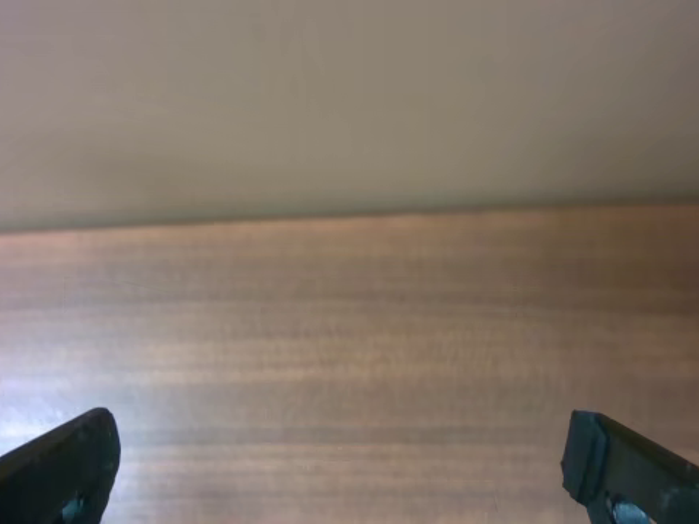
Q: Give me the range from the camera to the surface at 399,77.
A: 38.4 centimeters.
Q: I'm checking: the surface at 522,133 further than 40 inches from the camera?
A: Nope.
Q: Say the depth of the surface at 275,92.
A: 39.2 centimeters.
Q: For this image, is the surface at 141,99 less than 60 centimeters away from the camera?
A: Yep.
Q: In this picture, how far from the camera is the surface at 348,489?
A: 36.6 centimeters.
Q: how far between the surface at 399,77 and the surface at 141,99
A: 21.6 centimeters.
